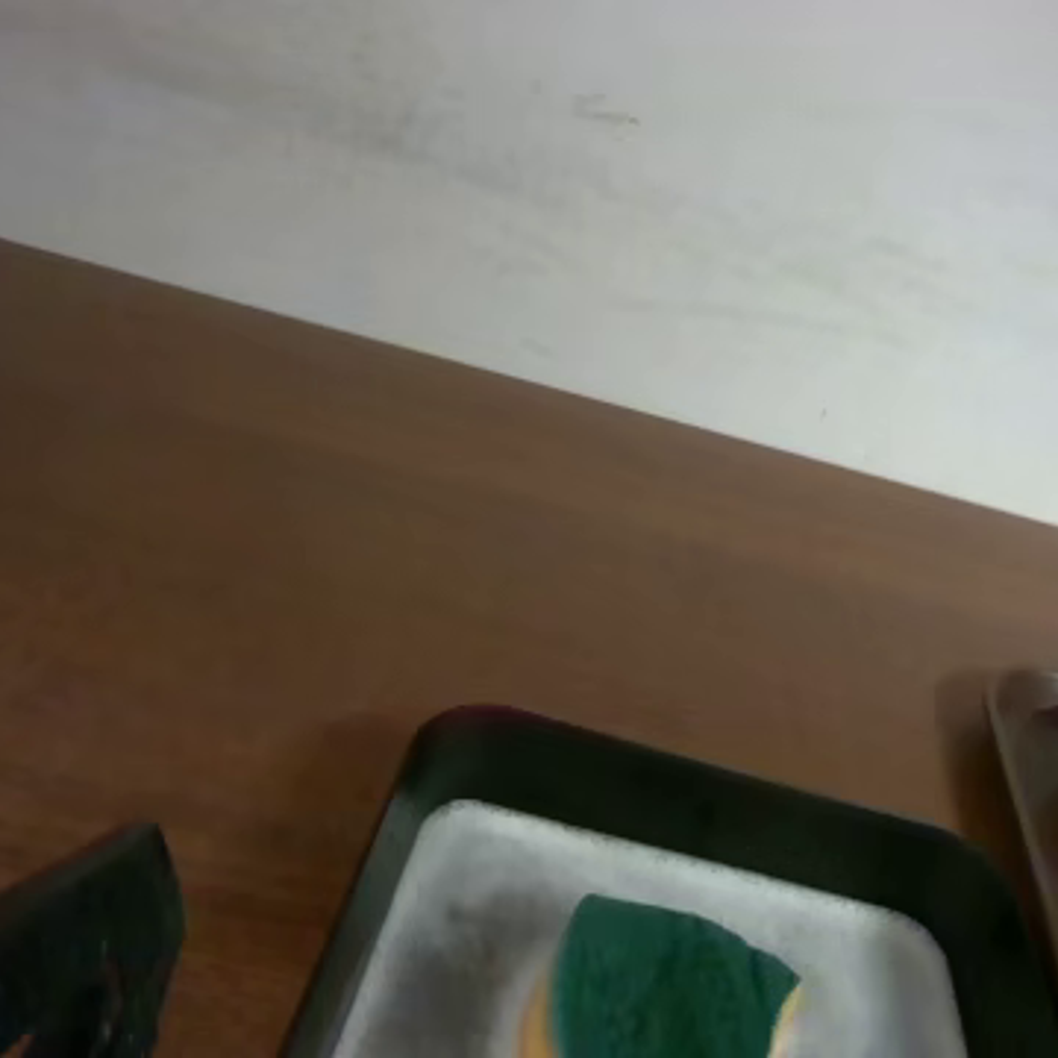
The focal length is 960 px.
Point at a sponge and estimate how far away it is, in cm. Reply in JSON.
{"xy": [662, 988], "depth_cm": 24.0}
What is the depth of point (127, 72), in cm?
53.2
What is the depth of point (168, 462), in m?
0.43
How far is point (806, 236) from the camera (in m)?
0.57
